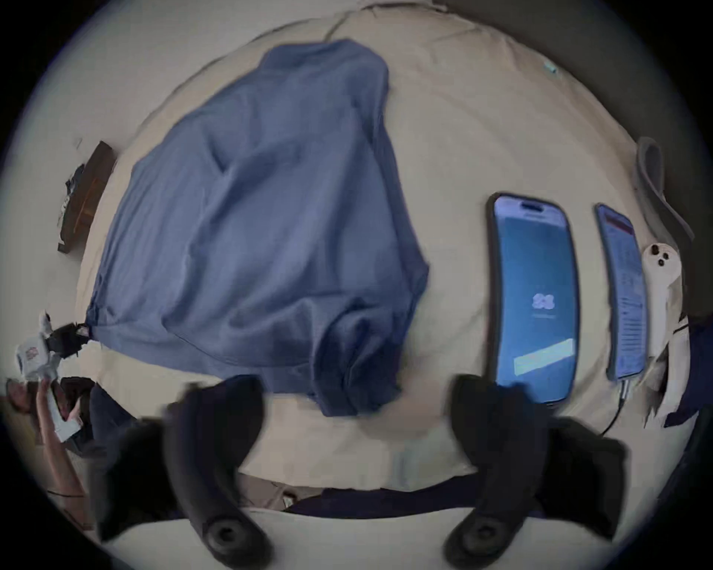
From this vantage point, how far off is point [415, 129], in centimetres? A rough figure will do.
14 cm.
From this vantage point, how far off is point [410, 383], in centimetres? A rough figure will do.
12 cm.
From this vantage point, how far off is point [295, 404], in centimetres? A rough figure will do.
13 cm.
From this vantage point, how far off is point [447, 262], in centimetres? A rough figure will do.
12 cm.
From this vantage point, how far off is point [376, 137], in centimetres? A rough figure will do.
15 cm.
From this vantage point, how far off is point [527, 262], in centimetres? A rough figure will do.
11 cm.
